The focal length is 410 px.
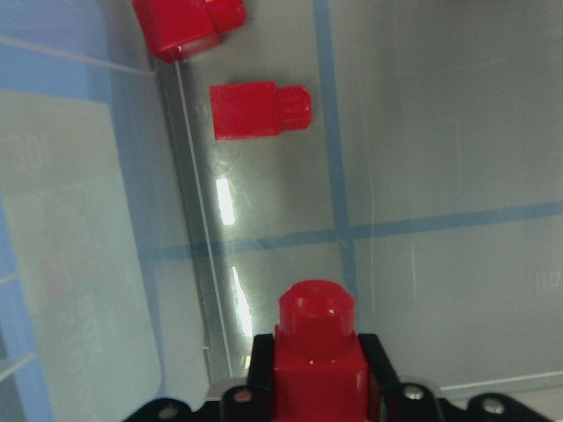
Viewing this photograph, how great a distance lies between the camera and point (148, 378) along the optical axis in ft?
0.678

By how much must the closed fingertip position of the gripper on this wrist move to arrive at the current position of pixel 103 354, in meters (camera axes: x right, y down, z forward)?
(-0.088, 0.002, 0.010)

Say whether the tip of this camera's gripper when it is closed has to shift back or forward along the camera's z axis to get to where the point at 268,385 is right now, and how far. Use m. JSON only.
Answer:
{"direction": "back", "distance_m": 0.045}

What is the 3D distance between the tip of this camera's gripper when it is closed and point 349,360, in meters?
0.037

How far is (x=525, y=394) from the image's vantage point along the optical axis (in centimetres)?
29.9

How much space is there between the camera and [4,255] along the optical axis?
12.7 centimetres

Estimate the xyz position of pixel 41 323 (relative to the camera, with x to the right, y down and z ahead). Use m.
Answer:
(-0.082, 0.038, 0.138)

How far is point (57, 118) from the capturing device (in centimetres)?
15.9

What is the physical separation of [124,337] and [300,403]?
112 mm

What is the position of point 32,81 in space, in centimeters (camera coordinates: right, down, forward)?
(-9.2, -4.8, 14.8)

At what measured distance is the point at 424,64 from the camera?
10.15 inches

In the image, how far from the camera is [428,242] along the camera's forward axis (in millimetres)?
279

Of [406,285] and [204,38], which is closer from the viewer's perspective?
[204,38]

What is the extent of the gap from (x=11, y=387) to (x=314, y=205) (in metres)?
0.191

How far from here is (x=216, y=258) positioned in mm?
280

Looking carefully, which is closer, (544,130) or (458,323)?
(544,130)

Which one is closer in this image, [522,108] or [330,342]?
[330,342]

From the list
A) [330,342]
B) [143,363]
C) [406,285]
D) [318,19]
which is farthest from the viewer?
[406,285]

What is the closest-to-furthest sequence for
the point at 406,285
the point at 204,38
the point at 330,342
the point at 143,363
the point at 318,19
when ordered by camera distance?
the point at 330,342
the point at 143,363
the point at 204,38
the point at 318,19
the point at 406,285

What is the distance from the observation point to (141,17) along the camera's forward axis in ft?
0.737

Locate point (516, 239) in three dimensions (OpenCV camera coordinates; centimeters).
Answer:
(15.9, 1.8, 27.8)

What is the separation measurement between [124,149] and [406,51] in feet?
0.590

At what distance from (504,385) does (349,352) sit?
23.2cm

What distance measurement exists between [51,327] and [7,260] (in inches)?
1.17

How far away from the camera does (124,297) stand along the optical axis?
7.57 inches

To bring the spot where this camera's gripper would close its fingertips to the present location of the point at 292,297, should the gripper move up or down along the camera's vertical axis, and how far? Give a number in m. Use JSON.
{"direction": "up", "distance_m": 0.029}

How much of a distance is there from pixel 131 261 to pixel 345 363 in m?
0.124
